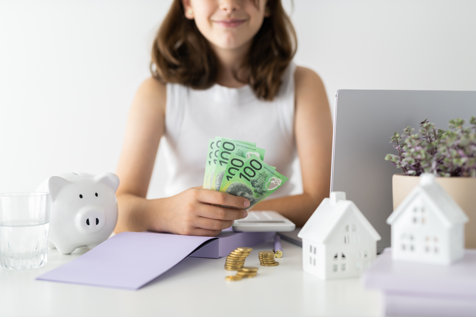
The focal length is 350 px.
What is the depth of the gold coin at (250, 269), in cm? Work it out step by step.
Endpoints: (240, 269), (258, 269)
Actual span ≈ 3.1 cm
Apparent span = 258 - 240 = 18 px
Depth = focal length × actual span / apparent span = 350 × 3.1 / 18 = 60.3 cm
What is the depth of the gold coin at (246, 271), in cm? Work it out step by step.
Endpoints: (237, 271), (257, 269)
Actual span ≈ 3.5 cm
Apparent span = √((257 - 237)² + (271 - 269)²) = 20 px
Depth = focal length × actual span / apparent span = 350 × 3.5 / 20 = 61.2 cm
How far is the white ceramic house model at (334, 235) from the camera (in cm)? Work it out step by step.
Endpoints: (338, 191), (338, 278)
Actual span ≈ 13.9 cm
Apparent span = 278 - 191 = 87 px
Depth = focal length × actual span / apparent span = 350 × 13.9 / 87 = 55.9 cm
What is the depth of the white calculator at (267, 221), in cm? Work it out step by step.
Endpoints: (232, 224), (295, 224)
Actual span ≈ 14.9 cm
Apparent span = 295 - 232 = 63 px
Depth = focal length × actual span / apparent span = 350 × 14.9 / 63 = 82.8 cm
